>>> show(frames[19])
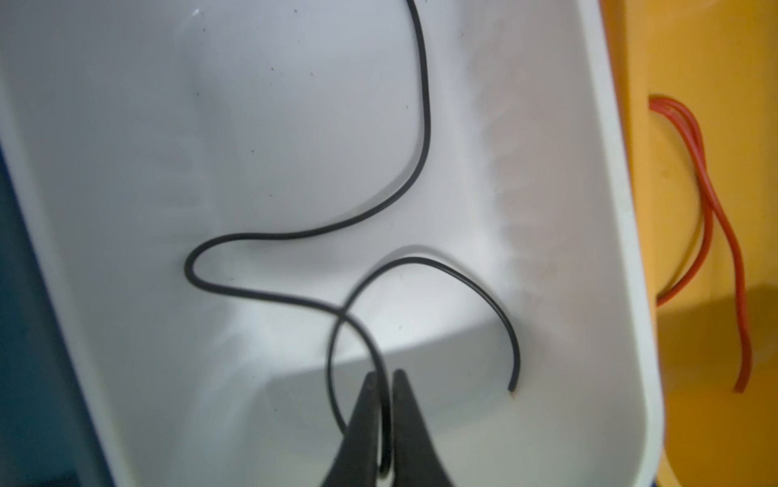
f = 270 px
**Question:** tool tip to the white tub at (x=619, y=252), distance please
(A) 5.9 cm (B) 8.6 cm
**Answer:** (B)

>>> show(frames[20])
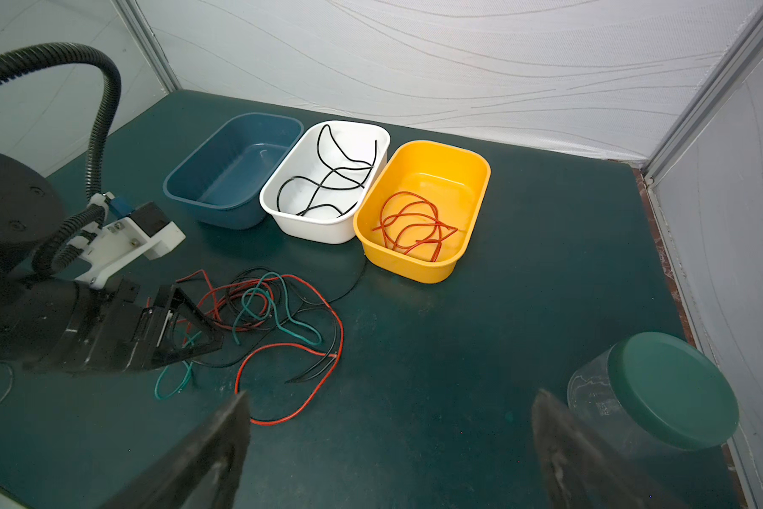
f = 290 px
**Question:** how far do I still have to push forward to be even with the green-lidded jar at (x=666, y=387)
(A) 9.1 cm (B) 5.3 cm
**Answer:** (A)

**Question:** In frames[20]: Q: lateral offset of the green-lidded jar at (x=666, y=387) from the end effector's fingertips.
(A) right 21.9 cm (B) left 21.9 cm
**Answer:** (A)

